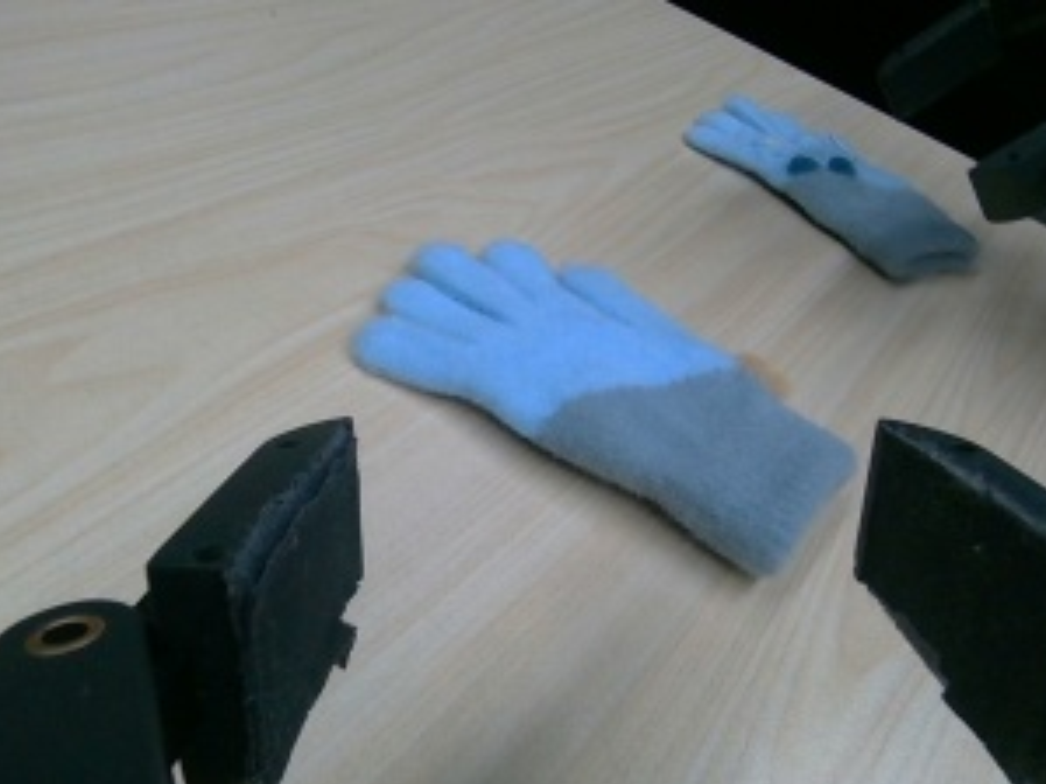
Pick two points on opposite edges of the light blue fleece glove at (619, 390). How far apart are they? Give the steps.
True size ≈ 12.9 cm
Edges: (407, 277), (823, 499)
Size in pixels = sqrt((823 - 407)^2 + (499 - 277)^2) = 472 px
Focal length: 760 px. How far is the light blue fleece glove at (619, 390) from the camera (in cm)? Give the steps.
Depth = focal length * true size / size in pixels = 760 * 12.9 / 472 = 20.8 cm
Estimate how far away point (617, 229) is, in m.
0.277
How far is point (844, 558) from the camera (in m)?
0.193
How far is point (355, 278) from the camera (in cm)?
22.4
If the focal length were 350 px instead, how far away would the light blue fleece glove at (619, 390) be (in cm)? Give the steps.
Depth = focal length * true size / size in pixels = 350 * 12.9 / 472 = 9.6 cm
